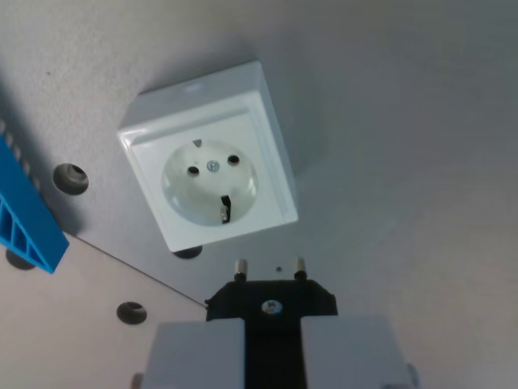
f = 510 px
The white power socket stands 1.9 inches high.
